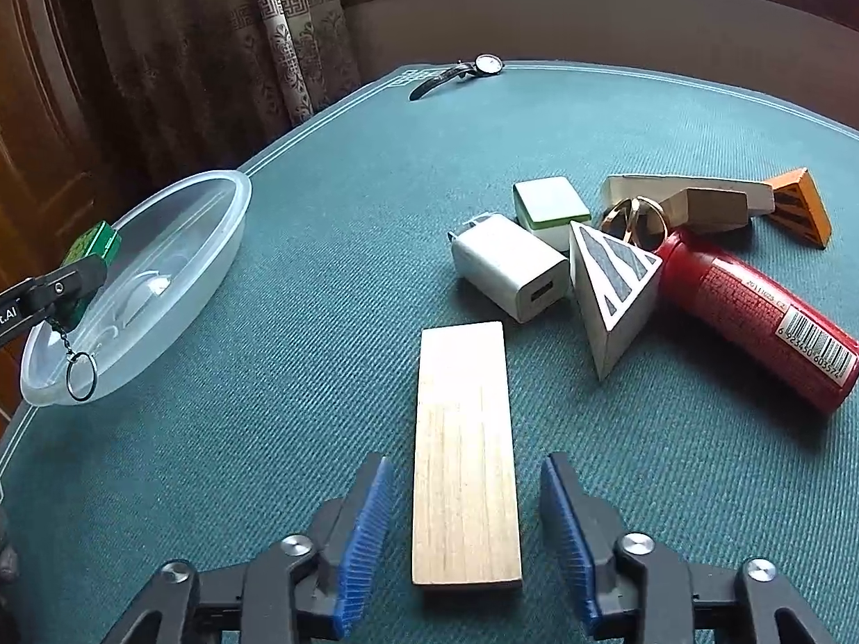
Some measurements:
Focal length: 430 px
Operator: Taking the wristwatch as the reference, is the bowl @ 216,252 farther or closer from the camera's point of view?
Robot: Closer
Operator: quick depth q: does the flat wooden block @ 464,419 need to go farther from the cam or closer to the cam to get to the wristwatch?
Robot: Farther
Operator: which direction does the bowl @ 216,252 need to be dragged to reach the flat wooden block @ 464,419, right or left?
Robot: Right
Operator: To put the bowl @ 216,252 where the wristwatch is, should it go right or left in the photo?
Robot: Right
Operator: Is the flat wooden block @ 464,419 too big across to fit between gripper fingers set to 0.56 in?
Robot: Yes
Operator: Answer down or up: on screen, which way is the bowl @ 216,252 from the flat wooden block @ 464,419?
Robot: Up
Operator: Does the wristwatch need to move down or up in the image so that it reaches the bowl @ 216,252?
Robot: Down
